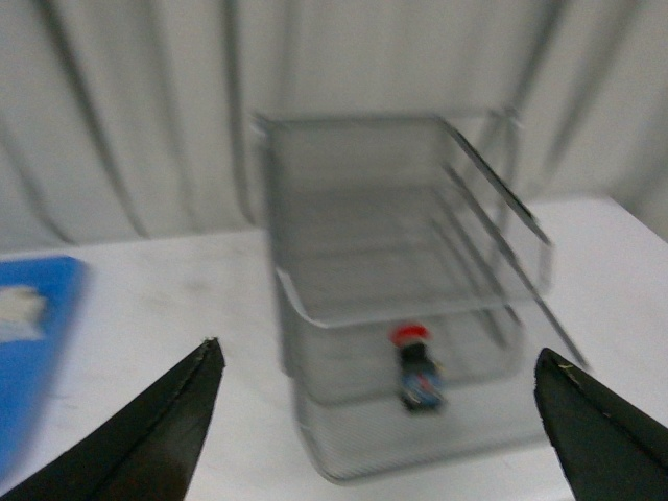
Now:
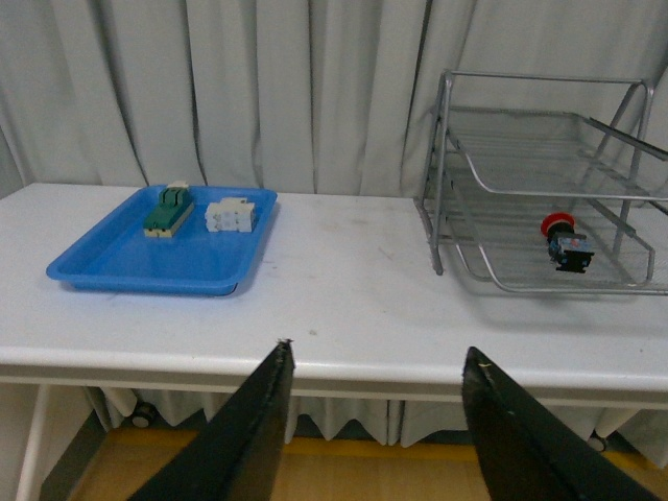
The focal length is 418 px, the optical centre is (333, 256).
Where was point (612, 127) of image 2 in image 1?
[481, 156]
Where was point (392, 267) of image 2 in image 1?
[230, 372]
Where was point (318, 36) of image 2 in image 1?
[75, 49]
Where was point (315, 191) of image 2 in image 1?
[141, 234]
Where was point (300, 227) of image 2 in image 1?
[115, 310]
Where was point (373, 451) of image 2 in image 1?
hidden
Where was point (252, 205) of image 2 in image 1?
[37, 299]
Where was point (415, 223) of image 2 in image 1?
[267, 278]
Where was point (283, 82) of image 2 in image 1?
[41, 120]
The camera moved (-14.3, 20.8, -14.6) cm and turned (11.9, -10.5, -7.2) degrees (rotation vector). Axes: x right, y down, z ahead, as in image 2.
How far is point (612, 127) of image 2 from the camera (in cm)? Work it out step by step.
In image 1: (481, 156)
Lens distortion: small
With the camera's turn undone = (481, 156) rotated by (-11.9, 10.5, 7.2) degrees = (576, 265)
Shift in y = 265 - 127 = 138 px
Pixels from centre = 265 - 256 = 9 px
Depth = (focal length × move down - pixels from centre × move ahead) / shift = (418 × 20.8 - 9 × (-14.6)) / 138 = (8694.4 - (-131.4)) / 138 = 8825.8 / 138 = 64.0 cm
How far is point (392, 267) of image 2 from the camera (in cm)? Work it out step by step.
In image 1: (230, 372)
Lens distortion: small
With the camera's turn undone = (230, 372) rotated by (-11.9, 10.5, 7.2) degrees = (284, 457)
Shift in y = 457 - 267 = 190 px
Pixels from centre = 457 - 256 = 201 px
Depth = (focal length × move down - pixels from centre × move ahead) / shift = (418 × 20.8 - 201 × (-14.6)) / 190 = (8694.4 - (-2934.6)) / 190 = 11629 / 190 = 61.2 cm
